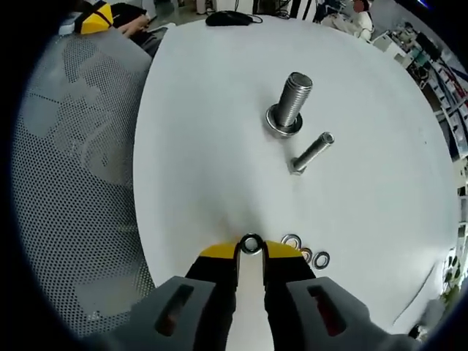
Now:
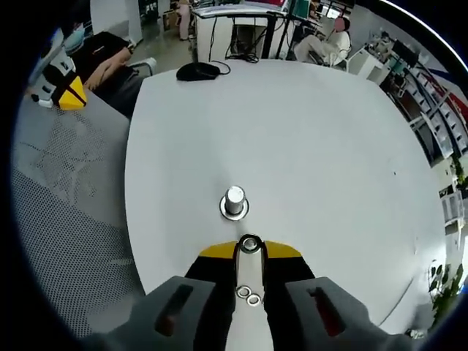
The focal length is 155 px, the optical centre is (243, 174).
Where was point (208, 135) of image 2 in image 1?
[245, 62]
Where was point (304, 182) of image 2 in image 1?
[352, 118]
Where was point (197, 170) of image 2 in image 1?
[234, 88]
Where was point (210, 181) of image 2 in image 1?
[250, 99]
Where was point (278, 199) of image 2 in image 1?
[329, 128]
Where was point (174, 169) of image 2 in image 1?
[205, 87]
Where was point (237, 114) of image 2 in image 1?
[275, 50]
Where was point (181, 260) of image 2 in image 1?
[205, 195]
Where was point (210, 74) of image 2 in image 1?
[243, 20]
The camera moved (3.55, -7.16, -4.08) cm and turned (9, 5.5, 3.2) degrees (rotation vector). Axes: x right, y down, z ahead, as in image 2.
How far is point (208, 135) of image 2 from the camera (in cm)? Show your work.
Match in image 1: (245, 62)
Lens distortion: too large to triangulate
Depth ≈ 25.3 cm
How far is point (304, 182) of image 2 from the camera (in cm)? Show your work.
Match in image 1: (352, 118)
Lens distortion: too large to triangulate
Depth ≈ 23.5 cm
